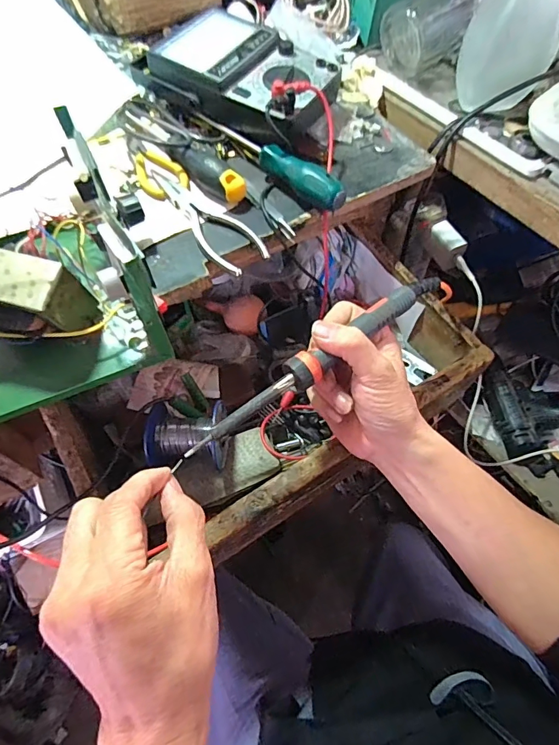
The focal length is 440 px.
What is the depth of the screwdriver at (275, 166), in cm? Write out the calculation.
Edge pixels: (198, 113), (323, 211)
Actual size parallel to the image plane ≈ 15.0 cm
Size in the image = √((323 - 198)² + (211 - 113)²) = 159 px
Distance from the camera = focal length × actual size / size in the image = 440 × 15.0 / 159 = 41.5 cm
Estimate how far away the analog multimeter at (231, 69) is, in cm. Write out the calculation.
Edge pixels: (151, 46), (318, 120)
Actual size parallel to the image plane ≈ 18.5 cm
Size in the image = √((318 - 151)² + (120 - 46)²) = 183 px
Distance from the camera = focal length × actual size / size in the image = 440 × 18.5 / 183 = 44.5 cm
